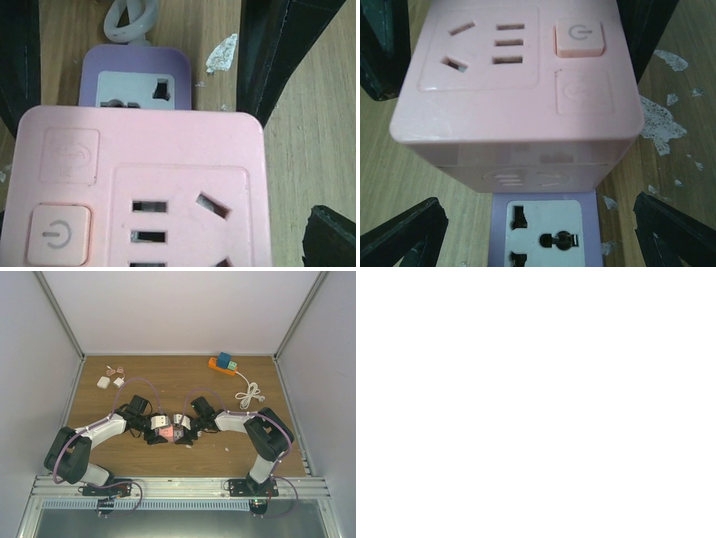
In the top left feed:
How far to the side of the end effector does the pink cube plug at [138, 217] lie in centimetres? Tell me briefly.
Close to 0.6cm to the left.

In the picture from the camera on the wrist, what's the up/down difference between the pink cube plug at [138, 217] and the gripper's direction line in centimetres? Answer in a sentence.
It's 1.7cm up.

